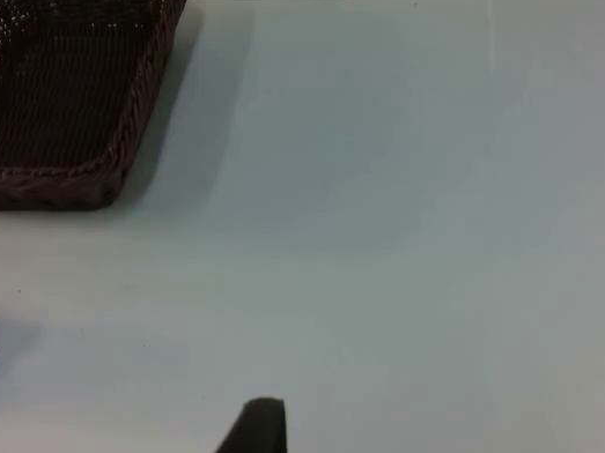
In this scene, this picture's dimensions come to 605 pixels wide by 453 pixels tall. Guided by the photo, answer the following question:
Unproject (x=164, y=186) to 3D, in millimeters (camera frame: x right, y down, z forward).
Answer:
(-106, -31, 548)

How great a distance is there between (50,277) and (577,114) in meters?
0.426

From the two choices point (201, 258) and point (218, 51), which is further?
point (218, 51)

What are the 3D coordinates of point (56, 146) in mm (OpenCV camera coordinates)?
(-196, -64, 574)

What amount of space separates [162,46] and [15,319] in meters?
0.244

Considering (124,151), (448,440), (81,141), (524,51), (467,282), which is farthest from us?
(524,51)

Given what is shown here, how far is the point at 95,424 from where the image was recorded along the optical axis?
1.363 ft

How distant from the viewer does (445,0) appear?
702 mm

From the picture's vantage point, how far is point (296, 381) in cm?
42.6

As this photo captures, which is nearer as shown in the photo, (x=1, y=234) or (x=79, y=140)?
(x=1, y=234)

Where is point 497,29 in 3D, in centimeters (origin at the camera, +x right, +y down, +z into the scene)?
(18.2, -18.3, 66.5)

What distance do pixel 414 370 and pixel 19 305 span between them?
0.266 meters

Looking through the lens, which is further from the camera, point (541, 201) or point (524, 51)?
point (524, 51)

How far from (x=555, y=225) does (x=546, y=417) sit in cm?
15.2

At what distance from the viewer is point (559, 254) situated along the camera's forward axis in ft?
1.576

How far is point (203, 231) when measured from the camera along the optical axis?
1.687 feet

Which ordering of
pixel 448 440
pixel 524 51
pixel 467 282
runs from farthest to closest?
pixel 524 51 → pixel 467 282 → pixel 448 440

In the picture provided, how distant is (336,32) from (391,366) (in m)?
0.365

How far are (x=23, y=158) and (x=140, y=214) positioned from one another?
0.114m

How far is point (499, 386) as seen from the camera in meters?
0.416

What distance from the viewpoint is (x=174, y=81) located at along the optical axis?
637 millimetres

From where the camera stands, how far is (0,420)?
0.421 m

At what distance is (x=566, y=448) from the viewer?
15.24 inches
